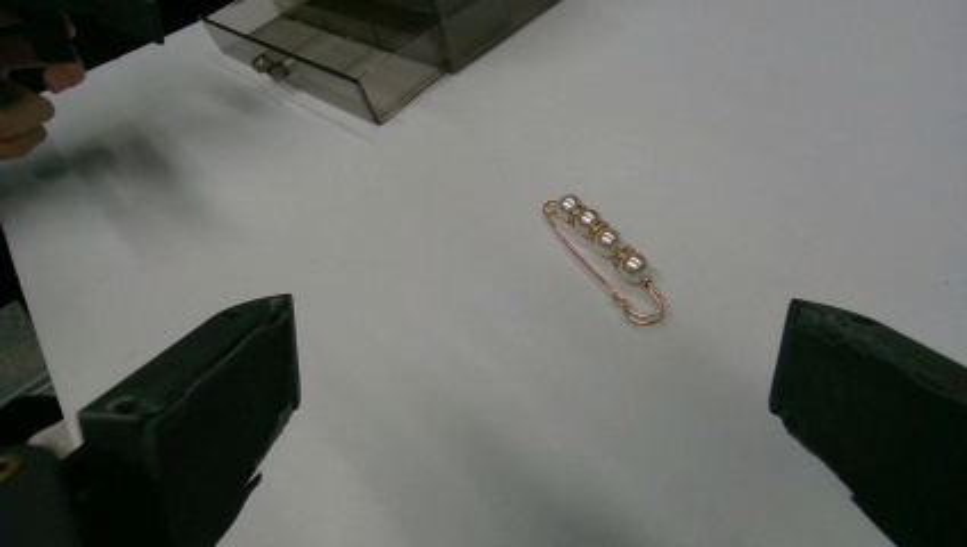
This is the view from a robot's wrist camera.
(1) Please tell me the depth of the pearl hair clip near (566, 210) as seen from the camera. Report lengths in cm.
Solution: 21.6 cm
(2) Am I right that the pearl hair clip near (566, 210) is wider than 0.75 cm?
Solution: yes
